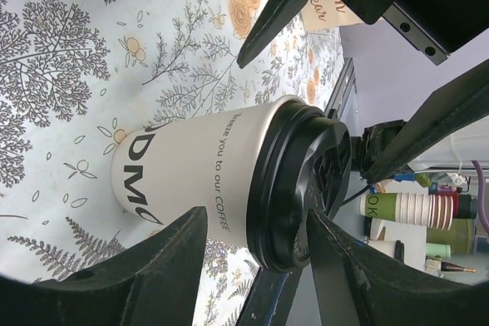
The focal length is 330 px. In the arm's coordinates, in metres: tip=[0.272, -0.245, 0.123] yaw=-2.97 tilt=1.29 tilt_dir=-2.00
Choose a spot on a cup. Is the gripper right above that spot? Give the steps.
Cup: pixel (259, 165)
Going straight down, the gripper lands at: (256, 215)
Gap right in the picture: about -0.010 m
Gap up in the picture: about 0.022 m
Picture right, in the arm's axes = (cos(yaw), sin(yaw)) = (cos(-2.97), sin(-2.97)) = (-0.985, -0.171)
Picture up, in the arm's axes = (-sin(yaw), cos(yaw)) = (0.171, -0.985)
Move = gap right * picture right + gap up * picture up = -0.010 * (-0.985, -0.171) + 0.022 * (0.171, -0.985) = (0.014, -0.020) m
New position = tip + move = (0.272, -0.245) + (0.014, -0.020) = (0.286, -0.265) m
Distance to move = sqrt(0.014^2 + (-0.020)^2) = 0.024 m
Lined up (within 0.02 m)? 0.024 >= 0.02, so no
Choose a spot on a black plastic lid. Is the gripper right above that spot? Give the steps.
Black plastic lid: pixel (302, 168)
Going straight down, the gripper lands at: (256, 215)
Gap right in the picture: about -0.002 m
Gap up in the picture: about 0.021 m
Picture right, in the arm's axes = (cos(yaw), sin(yaw)) = (cos(-2.97), sin(-2.97)) = (-0.985, -0.171)
Picture up, in the arm's axes = (-sin(yaw), cos(yaw)) = (0.171, -0.985)
Move = gap right * picture right + gap up * picture up = -0.002 * (-0.985, -0.171) + 0.021 * (0.171, -0.985) = (0.006, -0.020) m
New position = tip + move = (0.272, -0.245) + (0.006, -0.020) = (0.278, -0.265) m
Distance to move = sqrt(0.006^2 + (-0.020)^2) = 0.021 m
Lined up (within 0.02 m)? 0.021 >= 0.02, so no
